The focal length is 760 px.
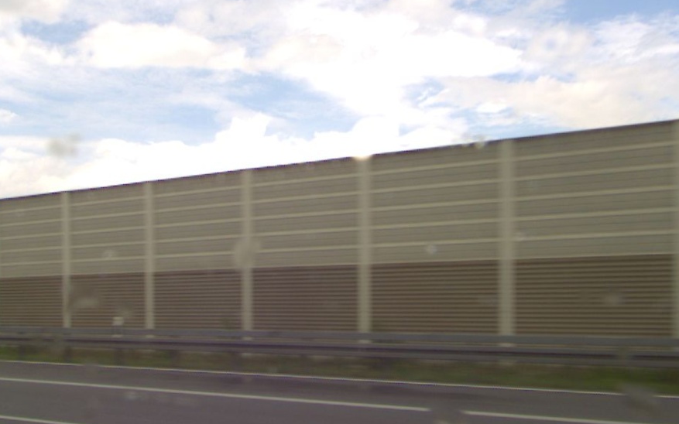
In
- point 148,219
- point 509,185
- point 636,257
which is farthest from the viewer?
point 148,219

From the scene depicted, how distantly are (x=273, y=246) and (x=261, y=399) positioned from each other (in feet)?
37.1

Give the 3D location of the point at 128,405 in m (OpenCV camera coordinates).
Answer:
(-3.27, 2.88, 11.29)

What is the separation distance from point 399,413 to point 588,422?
2.54 metres

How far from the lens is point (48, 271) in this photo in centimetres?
2795

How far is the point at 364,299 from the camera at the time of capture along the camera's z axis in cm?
2198

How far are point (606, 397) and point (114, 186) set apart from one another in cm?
1849

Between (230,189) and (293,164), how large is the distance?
8.00 ft

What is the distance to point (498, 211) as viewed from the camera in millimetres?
20703

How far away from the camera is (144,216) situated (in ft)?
85.3

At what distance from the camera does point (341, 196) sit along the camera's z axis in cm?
2272

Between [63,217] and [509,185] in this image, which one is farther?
[63,217]

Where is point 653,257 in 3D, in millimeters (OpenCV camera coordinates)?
(7295, 1078, 18902)

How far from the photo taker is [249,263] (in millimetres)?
23762

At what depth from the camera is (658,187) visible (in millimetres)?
19185

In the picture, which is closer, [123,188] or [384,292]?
[384,292]

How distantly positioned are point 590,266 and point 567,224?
3.85ft

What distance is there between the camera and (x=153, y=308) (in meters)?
25.3

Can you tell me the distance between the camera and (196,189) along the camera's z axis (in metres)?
25.0

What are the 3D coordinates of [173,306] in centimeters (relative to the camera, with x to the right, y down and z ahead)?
(-559, 301, 2490)

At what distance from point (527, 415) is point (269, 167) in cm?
1439

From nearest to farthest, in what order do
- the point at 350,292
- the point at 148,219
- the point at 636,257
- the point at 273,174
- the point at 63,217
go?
the point at 636,257, the point at 350,292, the point at 273,174, the point at 148,219, the point at 63,217

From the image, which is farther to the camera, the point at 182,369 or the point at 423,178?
the point at 423,178
